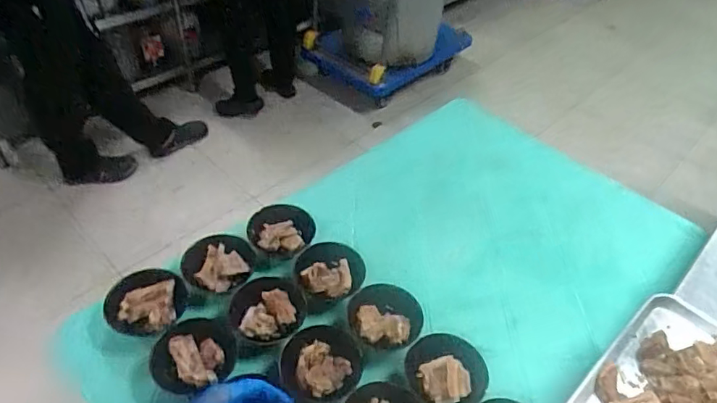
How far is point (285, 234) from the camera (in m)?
1.04
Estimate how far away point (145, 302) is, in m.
0.88
